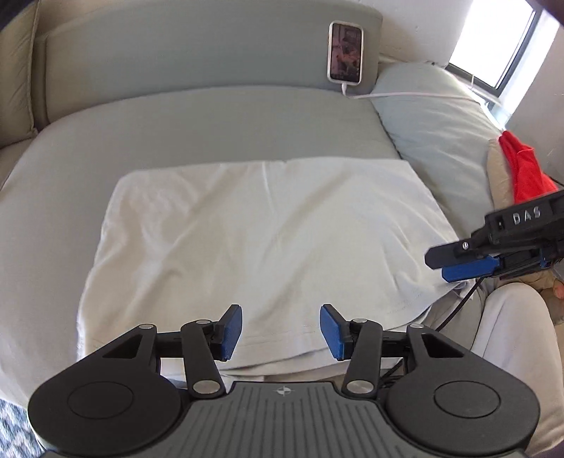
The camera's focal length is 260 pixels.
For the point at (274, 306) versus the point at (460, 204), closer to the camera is the point at (274, 306).
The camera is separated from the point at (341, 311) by 9 in.
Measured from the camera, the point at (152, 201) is 11 in away.
